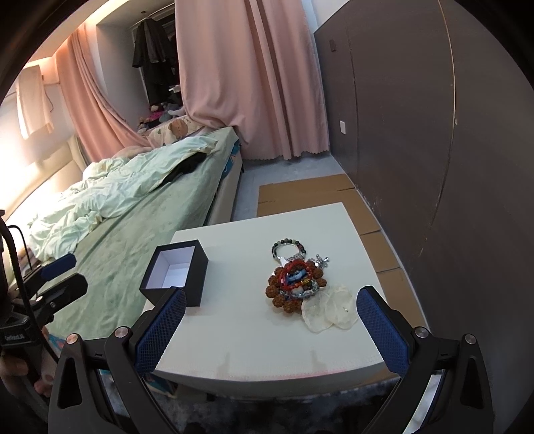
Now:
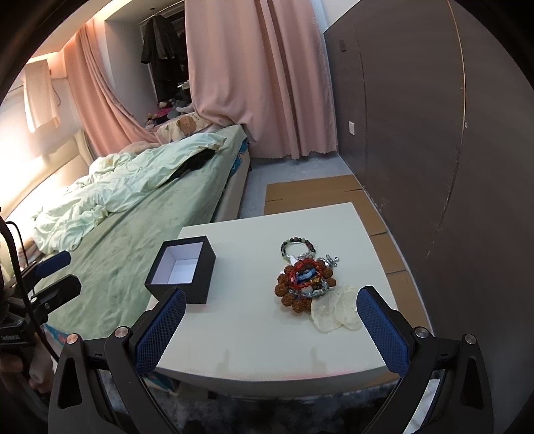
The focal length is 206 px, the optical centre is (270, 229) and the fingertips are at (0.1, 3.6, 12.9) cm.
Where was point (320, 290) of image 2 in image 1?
[310, 290]
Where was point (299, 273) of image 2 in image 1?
[290, 274]
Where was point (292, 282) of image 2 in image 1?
[282, 283]
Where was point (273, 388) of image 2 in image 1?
[271, 388]
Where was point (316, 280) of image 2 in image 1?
[307, 280]
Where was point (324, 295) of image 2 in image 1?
[314, 295]
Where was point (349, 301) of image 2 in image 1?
[339, 301]
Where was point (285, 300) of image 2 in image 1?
[276, 302]
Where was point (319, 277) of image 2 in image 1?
[309, 278]
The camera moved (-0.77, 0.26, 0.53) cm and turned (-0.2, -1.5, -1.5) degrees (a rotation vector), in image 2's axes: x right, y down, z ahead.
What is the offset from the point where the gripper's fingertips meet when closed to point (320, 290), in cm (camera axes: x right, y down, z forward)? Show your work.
Same point in image 1: (310, 290)
Lens distortion: small
Without the rotation = (310, 290) rotated by (0.2, 1.5, 1.5) degrees = (314, 291)
Parallax in x = 314 - 320 = -6 px, too small to triangulate
Depth by eye ≈ 27.8 cm
Right of the camera ≈ 7.2 cm
Down from the camera ≈ 8.7 cm
Offset = (right, down, depth) - fingertips = (7.2, 8.7, 27.8) - (0.1, 3.6, 12.9) = (7.1, 5.1, 14.9) cm
Is that point where the fingertips would close? no
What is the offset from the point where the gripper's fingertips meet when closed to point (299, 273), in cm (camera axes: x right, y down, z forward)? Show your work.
Same point in image 1: (290, 274)
Lens distortion: small
Without the rotation = (290, 274) rotated by (0.2, 1.5, 1.5) degrees = (294, 274)
Parallax in x = 294 - 299 = -5 px, too small to triangulate
Depth by eye ≈ 31.0 cm
Right of the camera ≈ 4.6 cm
Down from the camera ≈ 6.8 cm
Offset = (right, down, depth) - fingertips = (4.6, 6.8, 31.0) - (0.1, 3.6, 12.9) = (4.5, 3.2, 18.1) cm
Is that point where the fingertips would close? no
